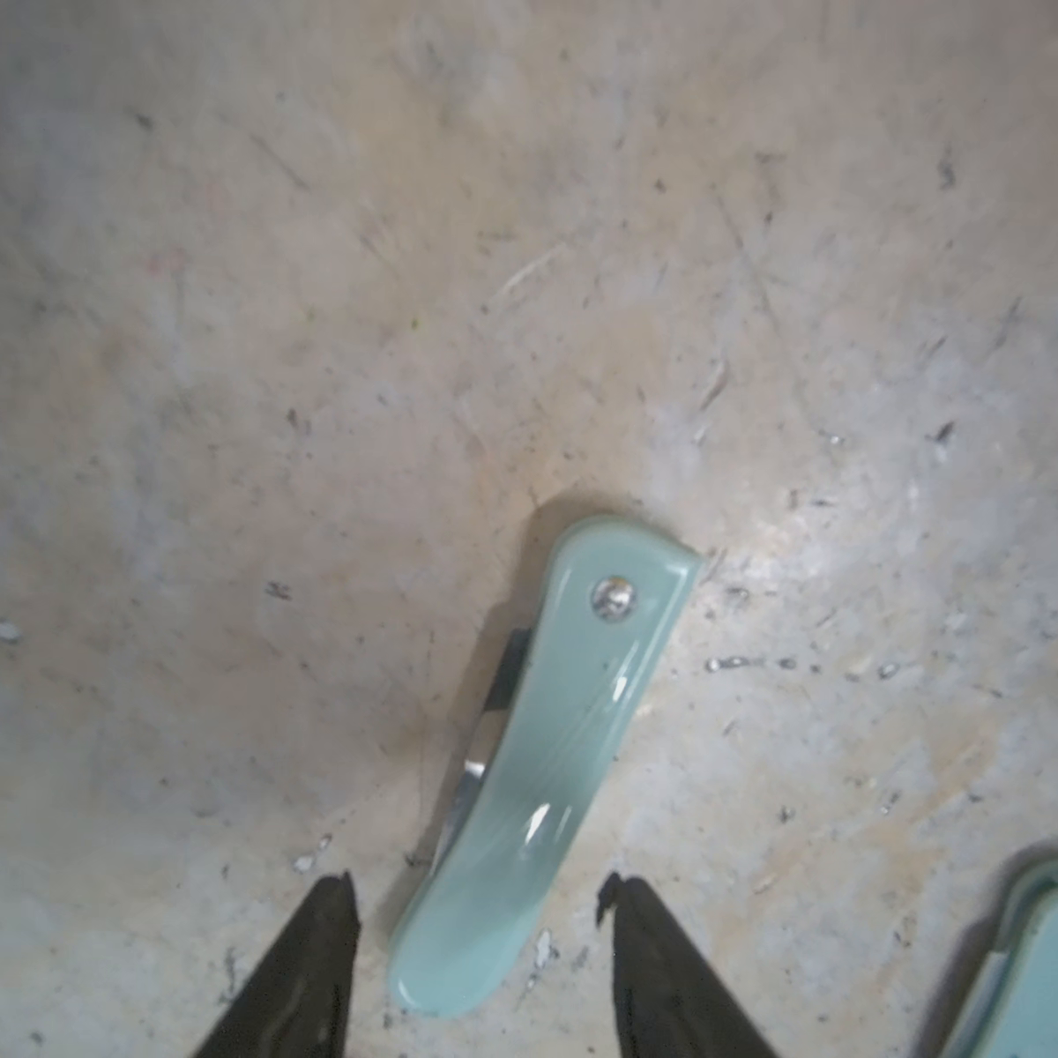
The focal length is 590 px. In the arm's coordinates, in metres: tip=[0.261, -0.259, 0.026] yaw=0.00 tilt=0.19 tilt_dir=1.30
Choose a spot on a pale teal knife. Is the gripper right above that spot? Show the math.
Pale teal knife: at (552, 760)
Going straight down, the gripper lands at: (460, 840)
Offset right in the picture ~ 0.016 m
Offset up in the picture ~ 0.015 m
Picture right, in the arm's axes = (cos(yaw), sin(yaw)) = (cos(0.00), sin(0.00)) = (1.000, 0.000)
Picture up, in the arm's axes = (-sin(yaw), cos(yaw)) = (0.000, 1.000)
Move = offset right * picture right + offset up * picture up = 0.016 * (1.000, 0.000) + 0.015 * (0.000, 1.000) = (0.016, 0.015) m
Target = tip + move = (0.261, -0.259) + (0.016, 0.015) = (0.277, -0.244) m
Distance to move = sqrt(0.016**2 + 0.015**2) = 0.022 m
Lined up (within 0.02 m)? 0.022 >= 0.02, so no
